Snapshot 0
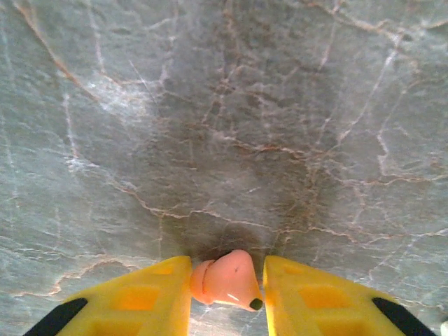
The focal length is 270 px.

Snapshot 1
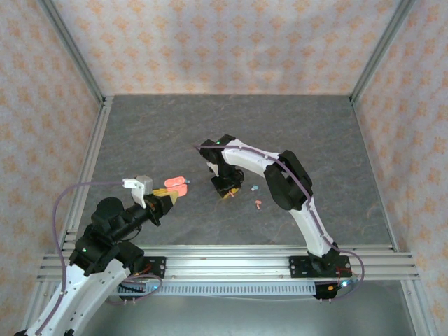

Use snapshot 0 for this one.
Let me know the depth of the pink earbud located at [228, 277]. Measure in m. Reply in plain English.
Measured from the camera, the pink earbud located at [228, 277] is 0.080 m away.
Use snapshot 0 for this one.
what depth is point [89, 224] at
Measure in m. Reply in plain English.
Looking through the camera, point [89, 224] is about 0.085 m away.
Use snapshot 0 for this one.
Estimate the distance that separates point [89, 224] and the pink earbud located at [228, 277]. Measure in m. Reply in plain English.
The distance separating point [89, 224] and the pink earbud located at [228, 277] is roughly 0.046 m.
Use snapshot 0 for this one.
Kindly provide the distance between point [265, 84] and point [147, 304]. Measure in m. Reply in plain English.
The straight-line distance between point [265, 84] and point [147, 304] is 0.063 m.
